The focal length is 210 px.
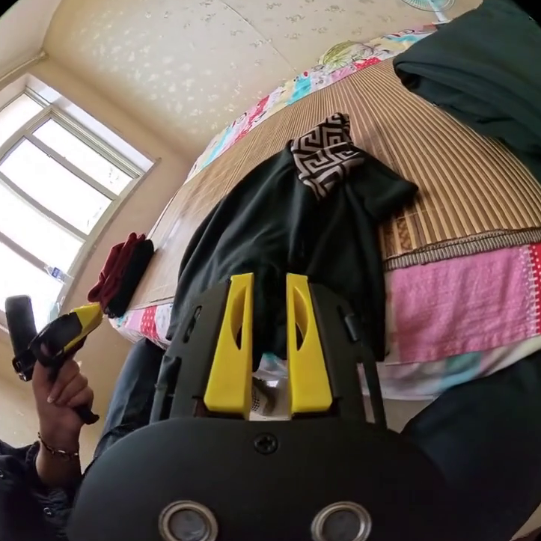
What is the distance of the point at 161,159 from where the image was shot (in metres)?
1.674

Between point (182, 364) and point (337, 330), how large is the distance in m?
0.062

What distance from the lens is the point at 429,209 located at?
6.54 inches

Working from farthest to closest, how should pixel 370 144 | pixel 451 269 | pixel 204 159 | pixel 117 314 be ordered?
pixel 204 159 > pixel 117 314 > pixel 370 144 > pixel 451 269

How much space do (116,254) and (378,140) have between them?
2.923ft

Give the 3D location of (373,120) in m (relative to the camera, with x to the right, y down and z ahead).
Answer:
(0.187, -0.274, 0.304)

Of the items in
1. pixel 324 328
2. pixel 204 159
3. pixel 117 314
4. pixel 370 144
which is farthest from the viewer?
pixel 204 159

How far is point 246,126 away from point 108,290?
1.097m

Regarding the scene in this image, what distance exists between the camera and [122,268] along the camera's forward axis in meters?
0.709

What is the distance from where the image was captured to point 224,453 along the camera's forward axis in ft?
0.128

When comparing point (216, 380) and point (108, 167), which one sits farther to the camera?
point (108, 167)

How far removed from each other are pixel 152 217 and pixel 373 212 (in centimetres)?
179.6

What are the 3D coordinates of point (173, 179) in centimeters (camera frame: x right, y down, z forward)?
(-89.6, -85.7, 173.4)

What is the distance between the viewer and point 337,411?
0.056 m

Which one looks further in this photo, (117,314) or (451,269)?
(117,314)

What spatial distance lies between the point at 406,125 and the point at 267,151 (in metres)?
0.383

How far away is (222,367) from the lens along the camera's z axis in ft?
0.224

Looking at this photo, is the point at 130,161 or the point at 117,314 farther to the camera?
the point at 130,161

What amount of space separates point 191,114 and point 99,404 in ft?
7.874

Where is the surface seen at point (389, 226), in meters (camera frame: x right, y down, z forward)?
(0.118, -0.045, 0.187)

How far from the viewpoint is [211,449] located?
0.040 metres

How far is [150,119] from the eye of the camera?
1505mm

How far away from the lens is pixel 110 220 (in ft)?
4.398
